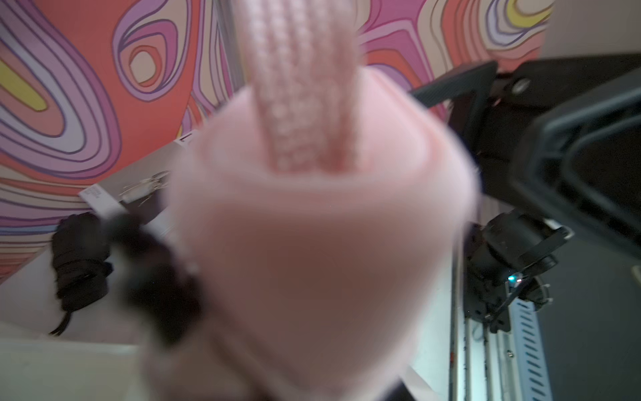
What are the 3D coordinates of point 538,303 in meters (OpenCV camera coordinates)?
(0.384, 0.177, 0.397)

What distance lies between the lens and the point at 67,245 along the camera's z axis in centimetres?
37.0

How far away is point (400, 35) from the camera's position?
0.50m

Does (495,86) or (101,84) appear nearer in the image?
(495,86)

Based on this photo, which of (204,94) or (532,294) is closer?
(532,294)

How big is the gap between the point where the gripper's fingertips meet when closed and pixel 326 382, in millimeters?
40

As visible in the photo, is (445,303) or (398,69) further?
(398,69)

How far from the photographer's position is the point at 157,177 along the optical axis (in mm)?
483

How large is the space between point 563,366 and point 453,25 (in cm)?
59.0

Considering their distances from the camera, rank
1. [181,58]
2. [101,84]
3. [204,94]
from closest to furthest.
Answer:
[101,84] → [181,58] → [204,94]

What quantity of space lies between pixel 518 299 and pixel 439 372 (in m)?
0.20

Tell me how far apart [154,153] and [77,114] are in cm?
13.5

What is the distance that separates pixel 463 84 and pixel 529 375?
0.44 meters

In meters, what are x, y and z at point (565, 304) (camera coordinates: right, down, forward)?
(0.436, 0.181, 0.401)

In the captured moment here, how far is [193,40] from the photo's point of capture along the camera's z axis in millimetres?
583

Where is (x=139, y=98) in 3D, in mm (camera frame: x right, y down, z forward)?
(-421, -212, 515)

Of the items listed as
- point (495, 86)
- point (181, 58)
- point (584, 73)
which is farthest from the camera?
point (181, 58)

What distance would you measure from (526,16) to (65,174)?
921 millimetres

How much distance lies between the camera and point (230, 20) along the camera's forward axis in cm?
63.2

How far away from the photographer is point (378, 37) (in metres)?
0.52

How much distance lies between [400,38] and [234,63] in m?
0.50

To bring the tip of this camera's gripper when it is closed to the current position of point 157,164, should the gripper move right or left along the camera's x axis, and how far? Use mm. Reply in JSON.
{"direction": "left", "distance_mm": 374}

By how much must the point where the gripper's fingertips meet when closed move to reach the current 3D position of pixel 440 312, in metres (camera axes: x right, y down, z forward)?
(0.201, 0.133, 0.285)

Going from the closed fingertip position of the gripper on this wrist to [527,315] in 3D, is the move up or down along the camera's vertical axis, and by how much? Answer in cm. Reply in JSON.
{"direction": "down", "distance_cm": 14.0}

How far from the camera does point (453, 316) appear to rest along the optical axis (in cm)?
37.7

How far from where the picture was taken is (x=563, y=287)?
420 mm

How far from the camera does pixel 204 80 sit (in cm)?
64.9
